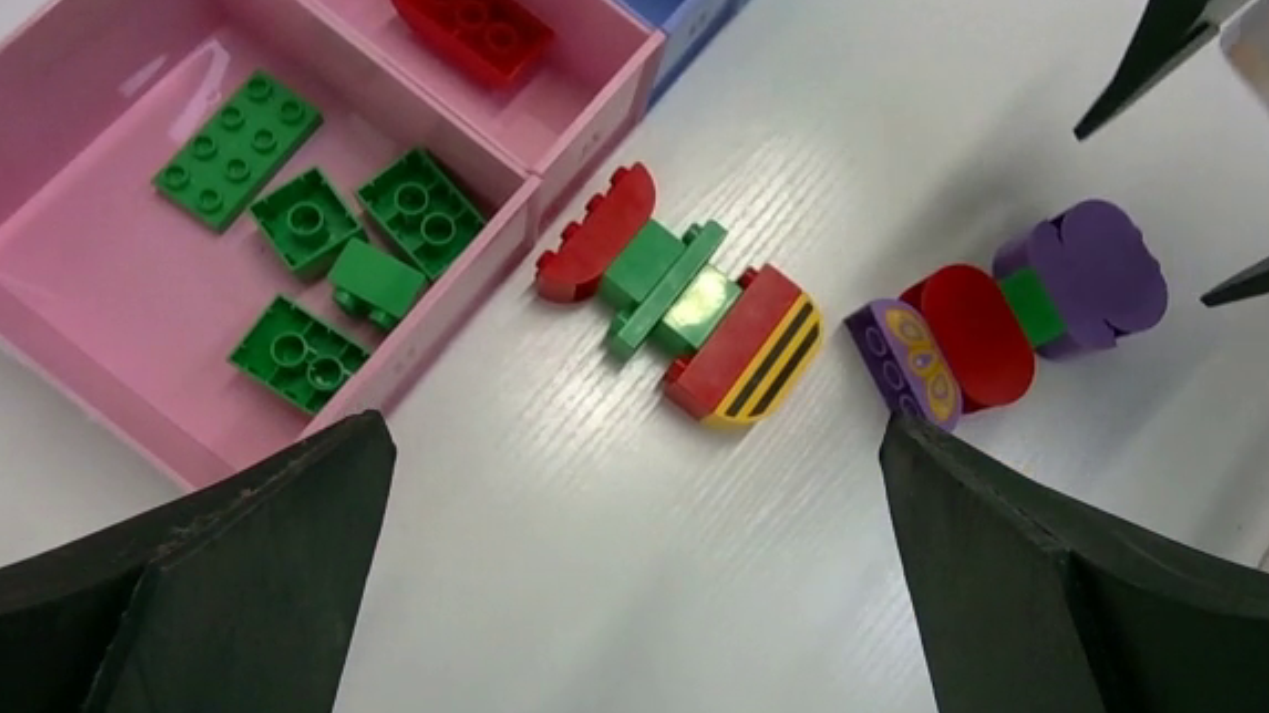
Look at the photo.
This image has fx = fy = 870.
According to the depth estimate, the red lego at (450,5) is 36.4 cm from the camera.
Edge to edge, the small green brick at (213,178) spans 3.3 cm.
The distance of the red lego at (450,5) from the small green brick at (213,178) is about 11.9 cm.
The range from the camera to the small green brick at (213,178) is 34.1 cm.
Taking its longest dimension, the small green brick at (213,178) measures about 6.2 cm.
